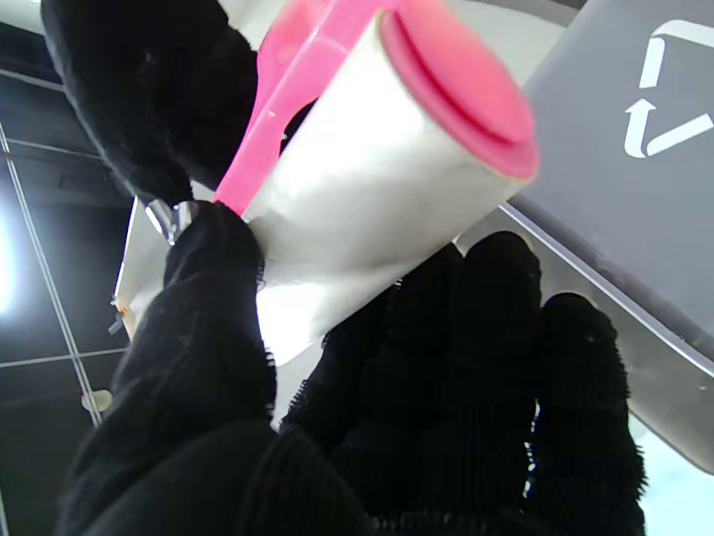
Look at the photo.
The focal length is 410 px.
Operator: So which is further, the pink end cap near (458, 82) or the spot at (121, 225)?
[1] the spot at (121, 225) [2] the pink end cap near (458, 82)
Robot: 1
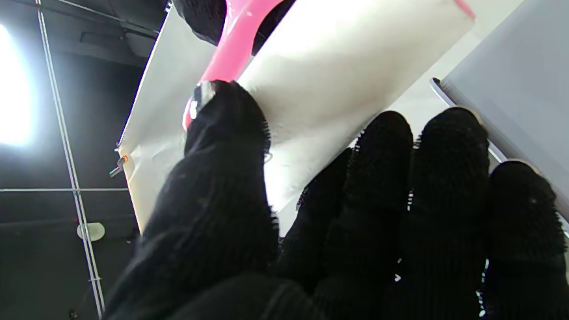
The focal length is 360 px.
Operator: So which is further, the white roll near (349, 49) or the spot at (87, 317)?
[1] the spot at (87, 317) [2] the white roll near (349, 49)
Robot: 1
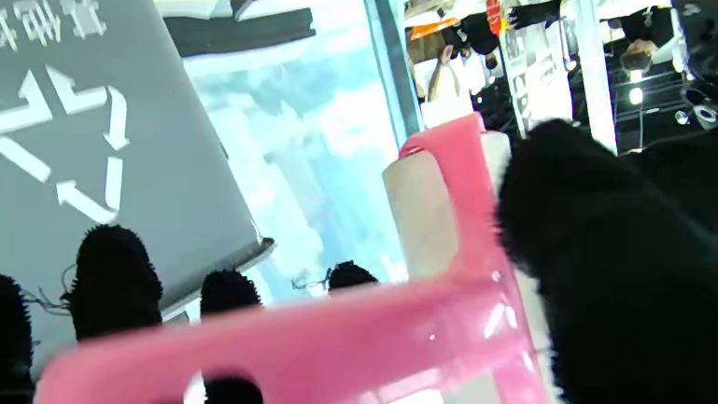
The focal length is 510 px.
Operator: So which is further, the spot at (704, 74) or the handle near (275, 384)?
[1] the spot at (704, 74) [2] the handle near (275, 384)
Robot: 1
